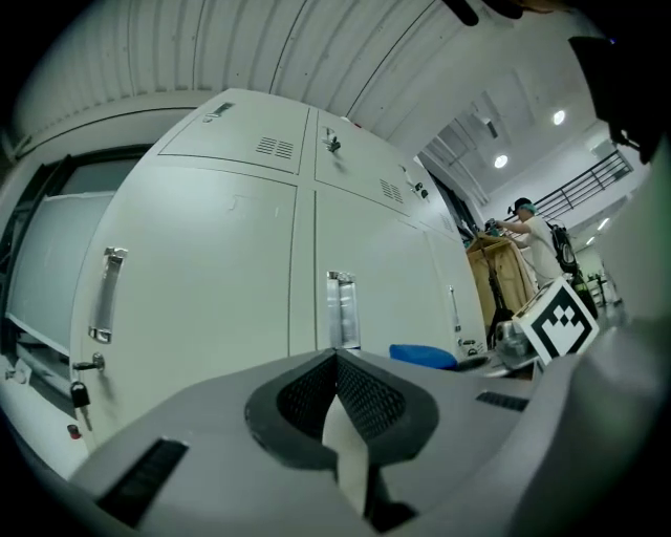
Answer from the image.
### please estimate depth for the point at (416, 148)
Estimated at 1.230 m.

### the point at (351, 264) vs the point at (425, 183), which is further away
I'd go with the point at (425, 183).

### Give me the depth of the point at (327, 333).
Close to 0.180 m.

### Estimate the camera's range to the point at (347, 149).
The depth is 0.366 m.

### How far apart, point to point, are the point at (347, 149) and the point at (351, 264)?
I get 0.345 m.

